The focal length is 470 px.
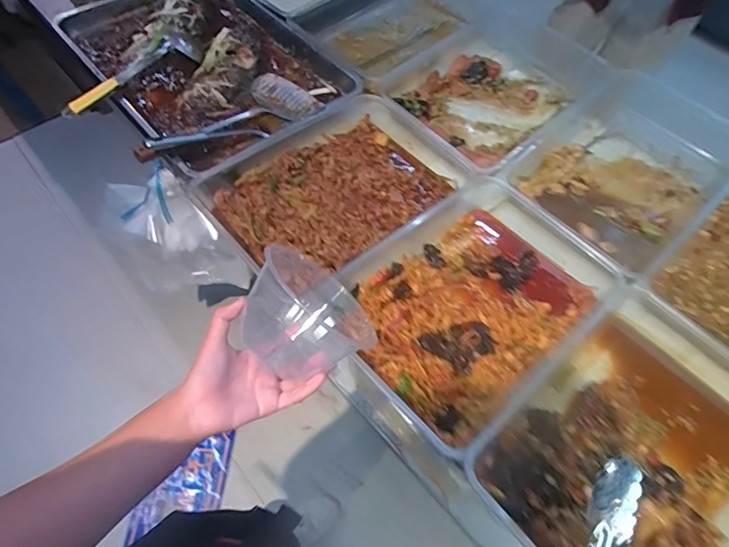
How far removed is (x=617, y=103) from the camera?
102.1 cm

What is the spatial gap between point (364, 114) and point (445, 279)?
0.407m

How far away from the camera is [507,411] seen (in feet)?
1.953

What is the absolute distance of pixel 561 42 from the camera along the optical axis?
1637 mm

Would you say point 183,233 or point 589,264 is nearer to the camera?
point 589,264

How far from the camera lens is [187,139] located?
31.40 inches

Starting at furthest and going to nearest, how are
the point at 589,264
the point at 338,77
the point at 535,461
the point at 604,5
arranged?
the point at 604,5 > the point at 338,77 > the point at 589,264 > the point at 535,461

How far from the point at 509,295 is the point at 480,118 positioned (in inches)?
17.53

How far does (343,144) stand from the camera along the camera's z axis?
93.4 centimetres

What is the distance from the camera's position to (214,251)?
1117 mm

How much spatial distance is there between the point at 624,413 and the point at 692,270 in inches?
12.55

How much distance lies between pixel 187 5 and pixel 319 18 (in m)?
0.307

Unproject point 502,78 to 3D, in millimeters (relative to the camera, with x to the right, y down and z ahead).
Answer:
(313, -443, 1077)

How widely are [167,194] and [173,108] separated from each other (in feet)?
0.637

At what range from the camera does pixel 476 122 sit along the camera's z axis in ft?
3.336

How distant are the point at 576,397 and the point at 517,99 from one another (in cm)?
67.6

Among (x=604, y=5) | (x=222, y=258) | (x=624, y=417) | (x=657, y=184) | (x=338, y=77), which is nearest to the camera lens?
(x=624, y=417)

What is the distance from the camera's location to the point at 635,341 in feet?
2.508

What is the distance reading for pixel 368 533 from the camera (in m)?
1.352

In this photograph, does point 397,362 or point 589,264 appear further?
point 589,264

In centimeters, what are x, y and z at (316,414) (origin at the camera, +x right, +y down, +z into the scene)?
(-14.6, 43.3, 145.5)

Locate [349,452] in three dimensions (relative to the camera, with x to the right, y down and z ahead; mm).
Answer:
(-44, 530, 1407)

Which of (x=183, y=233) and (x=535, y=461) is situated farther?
(x=183, y=233)
